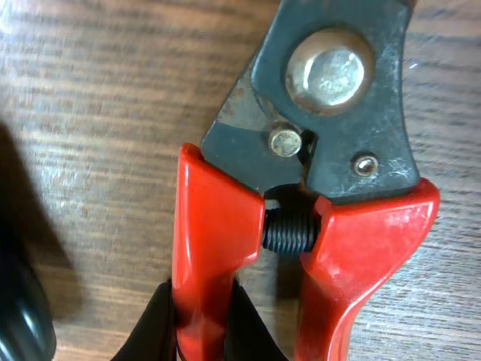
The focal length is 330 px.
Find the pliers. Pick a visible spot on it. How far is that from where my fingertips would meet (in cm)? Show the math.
Where the fingertips would meet: at (199, 298), depth ≈ 9.5 cm
Pliers: at (300, 184), depth ≈ 6.4 cm
Forward = object depth − fingertip depth = 6.4 − 9.5 = -3.1 cm
Right of the fingertips ≈ 2.0 cm
Down from the fingertips ≈ -3.4 cm
Distance = √(forward² + right² + down²) = √((-3.1)² + 2.0² + (-3.4)²) = 5.0 cm
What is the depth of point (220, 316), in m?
0.073
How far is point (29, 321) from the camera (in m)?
0.085
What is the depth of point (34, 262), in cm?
9.3
